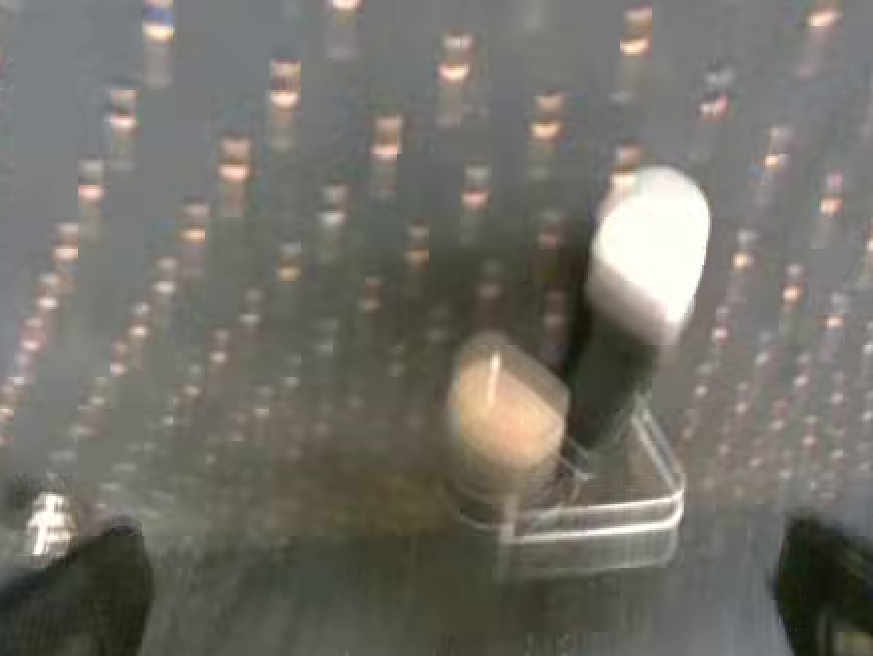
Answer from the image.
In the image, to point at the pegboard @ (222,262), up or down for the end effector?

Up.

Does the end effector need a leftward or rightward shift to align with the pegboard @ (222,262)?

Left.

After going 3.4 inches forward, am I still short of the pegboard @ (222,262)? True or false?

False.

